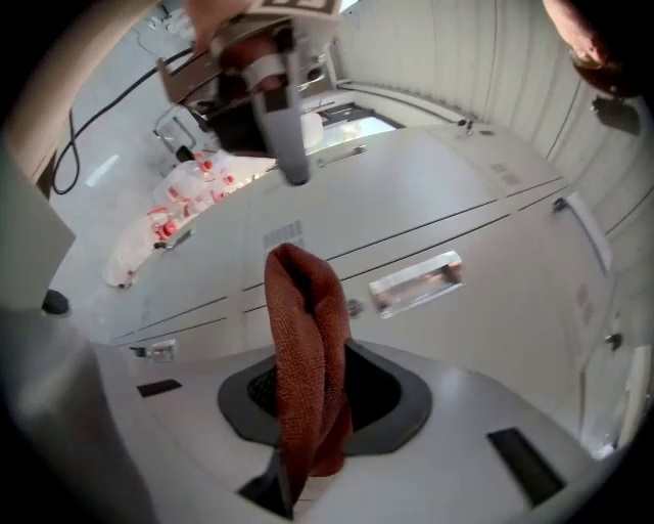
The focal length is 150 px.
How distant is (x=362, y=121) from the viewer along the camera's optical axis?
2.211 metres

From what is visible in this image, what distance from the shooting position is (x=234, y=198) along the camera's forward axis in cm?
33.2

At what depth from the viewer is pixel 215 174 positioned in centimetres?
94.5

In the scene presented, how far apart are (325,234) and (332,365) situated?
16.5cm

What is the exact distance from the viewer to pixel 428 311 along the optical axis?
5.52 inches

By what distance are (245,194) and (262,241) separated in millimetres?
171

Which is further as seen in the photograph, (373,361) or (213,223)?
(213,223)

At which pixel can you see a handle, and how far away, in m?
(413, 282), 0.156 m

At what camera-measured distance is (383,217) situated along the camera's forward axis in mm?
201

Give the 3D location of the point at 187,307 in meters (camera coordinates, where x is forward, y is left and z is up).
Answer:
(0.218, 0.256, -0.085)

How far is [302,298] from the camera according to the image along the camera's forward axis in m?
0.096

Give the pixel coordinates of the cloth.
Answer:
(307, 347)

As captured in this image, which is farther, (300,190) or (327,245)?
(300,190)

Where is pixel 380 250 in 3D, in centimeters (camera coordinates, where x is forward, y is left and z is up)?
(18.2, -6.4, 1.3)

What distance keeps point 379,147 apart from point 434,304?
319 millimetres

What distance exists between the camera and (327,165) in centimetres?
28.8

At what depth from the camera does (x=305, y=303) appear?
0.094 m

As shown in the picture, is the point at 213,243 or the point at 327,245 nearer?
the point at 327,245

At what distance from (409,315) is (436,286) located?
1.82 inches
